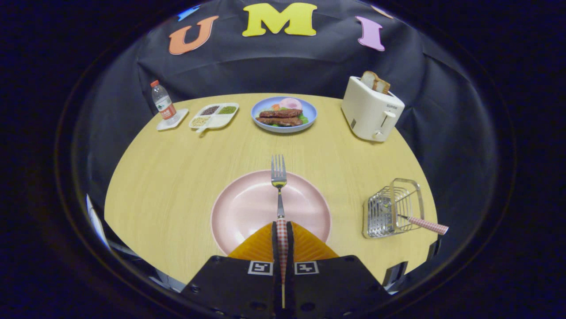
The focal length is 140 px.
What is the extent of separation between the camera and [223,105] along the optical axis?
1.462 feet

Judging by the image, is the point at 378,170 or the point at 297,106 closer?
the point at 378,170

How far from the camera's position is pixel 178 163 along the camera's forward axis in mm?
289

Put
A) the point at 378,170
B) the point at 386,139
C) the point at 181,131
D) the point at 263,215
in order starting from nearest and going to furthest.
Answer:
the point at 263,215 → the point at 378,170 → the point at 181,131 → the point at 386,139

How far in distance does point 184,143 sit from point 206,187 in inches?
7.91

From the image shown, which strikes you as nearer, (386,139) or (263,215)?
(263,215)

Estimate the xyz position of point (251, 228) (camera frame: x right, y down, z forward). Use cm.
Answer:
(-5.9, 12.6, 21.0)

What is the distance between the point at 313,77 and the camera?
1.822ft

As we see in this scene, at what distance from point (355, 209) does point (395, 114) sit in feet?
0.99

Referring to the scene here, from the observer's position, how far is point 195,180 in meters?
0.26

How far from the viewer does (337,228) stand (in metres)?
0.22

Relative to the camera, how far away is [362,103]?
12.20 inches

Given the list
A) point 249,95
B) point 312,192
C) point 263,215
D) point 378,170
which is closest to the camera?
point 263,215

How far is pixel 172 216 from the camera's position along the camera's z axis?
20.0 centimetres

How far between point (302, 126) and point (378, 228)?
12.78 inches

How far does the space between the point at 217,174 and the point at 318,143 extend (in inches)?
10.21

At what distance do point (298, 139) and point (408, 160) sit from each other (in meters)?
0.38

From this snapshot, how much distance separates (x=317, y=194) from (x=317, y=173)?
6.9 cm

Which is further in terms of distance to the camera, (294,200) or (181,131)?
(181,131)

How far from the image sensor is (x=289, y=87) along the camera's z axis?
0.60m

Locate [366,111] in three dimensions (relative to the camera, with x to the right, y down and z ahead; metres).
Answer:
(0.210, -0.153, 0.308)

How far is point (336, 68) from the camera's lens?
50.2cm

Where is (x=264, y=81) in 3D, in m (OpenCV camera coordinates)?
(-0.107, -0.444, 0.572)
